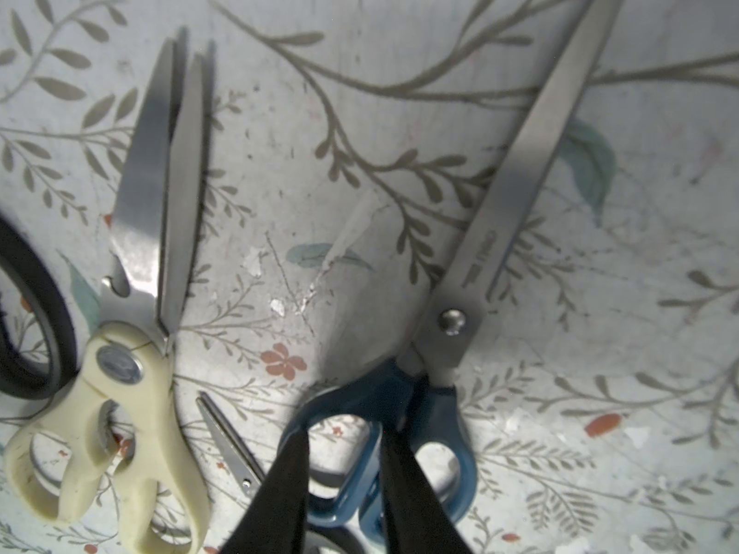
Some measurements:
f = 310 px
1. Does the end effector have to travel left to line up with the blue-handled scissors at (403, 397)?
No.
